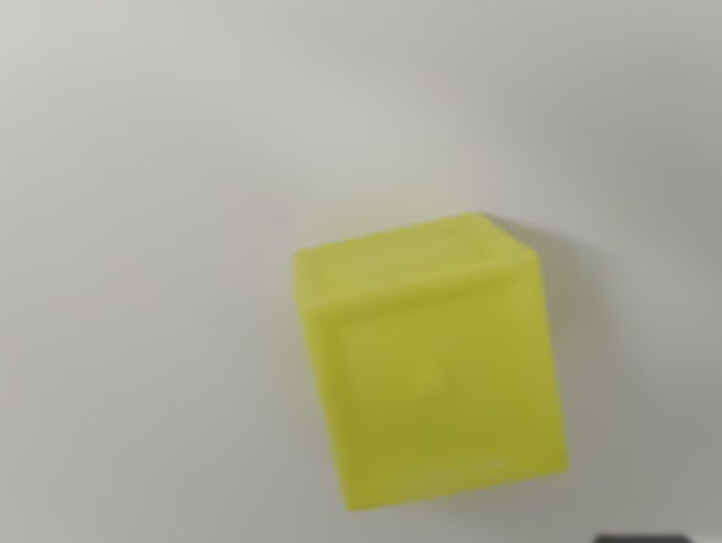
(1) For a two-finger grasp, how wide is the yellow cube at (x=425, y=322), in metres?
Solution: 0.055 metres
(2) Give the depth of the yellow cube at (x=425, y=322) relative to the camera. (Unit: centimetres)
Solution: 20.2 centimetres
